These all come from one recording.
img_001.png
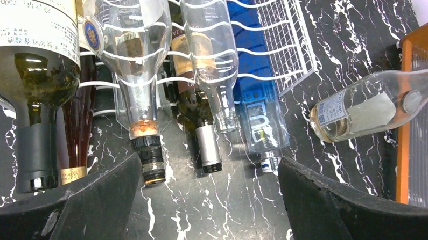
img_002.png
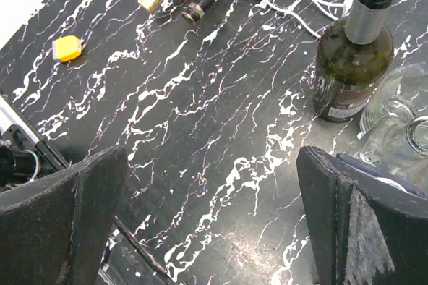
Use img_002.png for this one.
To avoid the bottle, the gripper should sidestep left.
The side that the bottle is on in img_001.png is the right.
